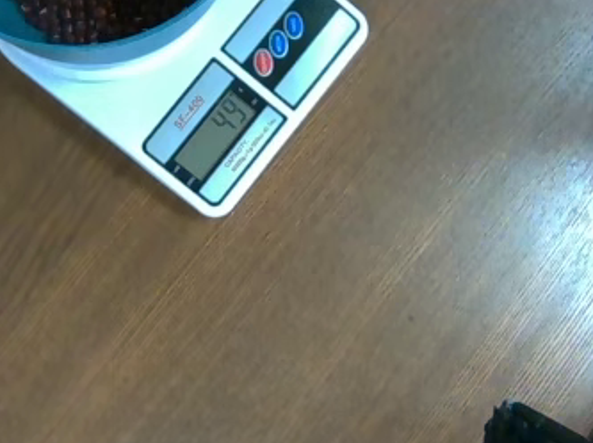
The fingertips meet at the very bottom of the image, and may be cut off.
### What's the straight-line gap from fingertip to the blue button near [292, 22]?
About 289 mm.

### Please estimate how far the red button near [262, 63] lies ahead of the gripper tips along its pointing axis.
About 272 mm.

### Please give the horizontal and the vertical move that line up the jaws with the red button near [262, 63].
22 mm to the right, 9 mm up.

### Along the line the hand is pointing, how far ahead of the fingertips does the white scale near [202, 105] lie?
About 256 mm.

